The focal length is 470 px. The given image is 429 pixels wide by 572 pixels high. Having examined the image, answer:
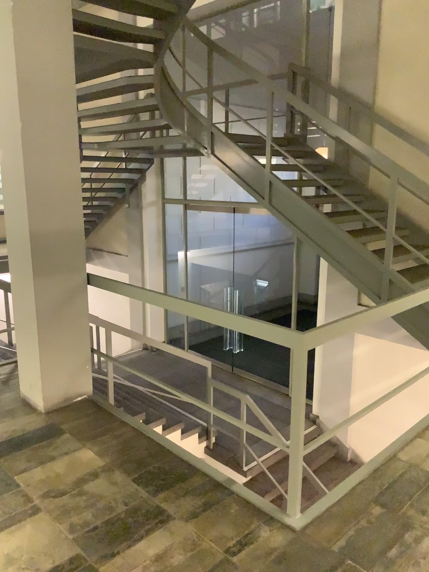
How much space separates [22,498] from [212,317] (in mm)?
1277

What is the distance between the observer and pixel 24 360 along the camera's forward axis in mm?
3354

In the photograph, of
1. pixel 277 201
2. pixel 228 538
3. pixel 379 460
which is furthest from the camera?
pixel 277 201

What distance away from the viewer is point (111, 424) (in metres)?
3.01

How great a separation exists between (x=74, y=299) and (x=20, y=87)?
1.36m

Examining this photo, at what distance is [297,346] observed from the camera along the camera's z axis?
2.06 metres

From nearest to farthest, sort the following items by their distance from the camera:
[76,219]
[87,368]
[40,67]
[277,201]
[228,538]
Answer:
1. [228,538]
2. [40,67]
3. [76,219]
4. [87,368]
5. [277,201]

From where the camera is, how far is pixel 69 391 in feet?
10.8

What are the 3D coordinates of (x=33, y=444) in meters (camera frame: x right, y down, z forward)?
(-1.06, 0.97, 2.78)

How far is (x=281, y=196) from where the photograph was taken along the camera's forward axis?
15.1 ft

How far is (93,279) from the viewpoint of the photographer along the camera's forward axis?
10.6 feet

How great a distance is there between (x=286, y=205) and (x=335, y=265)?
2.48 feet

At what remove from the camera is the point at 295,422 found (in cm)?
209

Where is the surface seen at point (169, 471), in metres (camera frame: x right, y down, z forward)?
(-0.23, 1.02, 2.52)

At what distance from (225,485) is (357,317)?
1.07 metres

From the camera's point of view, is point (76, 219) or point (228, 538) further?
point (76, 219)

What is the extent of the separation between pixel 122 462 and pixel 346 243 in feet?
8.87

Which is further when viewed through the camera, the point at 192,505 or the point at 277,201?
the point at 277,201

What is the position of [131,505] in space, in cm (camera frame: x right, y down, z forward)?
(-39, 108, 226)

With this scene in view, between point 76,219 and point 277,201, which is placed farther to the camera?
point 277,201

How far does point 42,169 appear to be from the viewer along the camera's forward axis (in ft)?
9.69

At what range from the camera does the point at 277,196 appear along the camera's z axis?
15.2ft

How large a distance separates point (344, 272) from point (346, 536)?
101 inches
